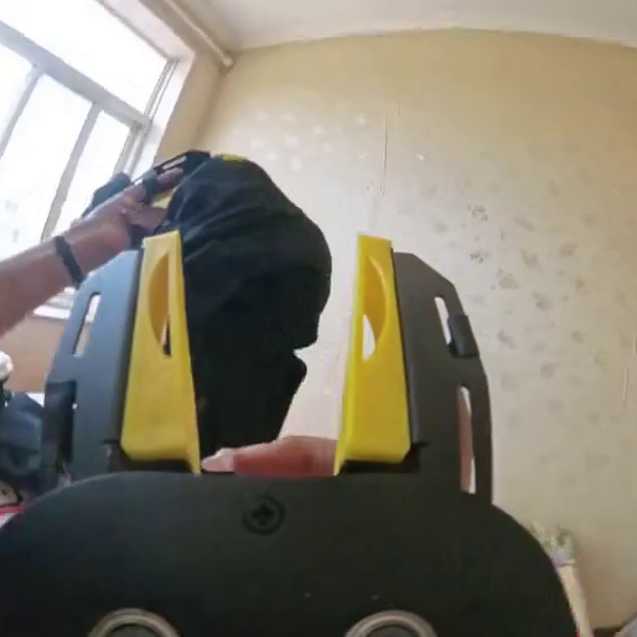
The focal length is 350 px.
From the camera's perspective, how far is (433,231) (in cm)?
141.7

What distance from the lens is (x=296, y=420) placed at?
1.552 metres

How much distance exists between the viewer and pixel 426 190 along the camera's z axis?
1.435 m

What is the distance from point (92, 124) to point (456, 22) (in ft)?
7.128

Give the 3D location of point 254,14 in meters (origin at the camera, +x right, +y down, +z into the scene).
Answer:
(-0.347, -1.909, 1.618)

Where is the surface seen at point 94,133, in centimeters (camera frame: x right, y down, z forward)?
(-130.9, -105.3, 155.6)

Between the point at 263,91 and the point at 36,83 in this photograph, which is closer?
the point at 36,83

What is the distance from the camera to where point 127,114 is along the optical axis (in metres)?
1.660

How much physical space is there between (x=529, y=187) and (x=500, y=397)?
85.0 cm

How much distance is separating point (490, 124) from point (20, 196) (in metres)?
2.350

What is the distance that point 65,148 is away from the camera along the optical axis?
1.408m

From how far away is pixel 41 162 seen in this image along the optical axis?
4.309ft

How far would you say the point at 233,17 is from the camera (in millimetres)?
1676

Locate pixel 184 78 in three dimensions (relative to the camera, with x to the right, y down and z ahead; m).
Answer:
(-0.846, -1.532, 1.765)

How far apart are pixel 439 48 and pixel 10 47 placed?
7.451 feet

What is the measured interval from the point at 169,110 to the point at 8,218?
1.185 m

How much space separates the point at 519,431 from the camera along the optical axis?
1233 millimetres

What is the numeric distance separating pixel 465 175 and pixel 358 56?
96.7 cm

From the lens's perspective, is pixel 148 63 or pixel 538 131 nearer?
pixel 538 131

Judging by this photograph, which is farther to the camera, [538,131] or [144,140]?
[144,140]

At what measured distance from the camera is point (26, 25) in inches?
36.25
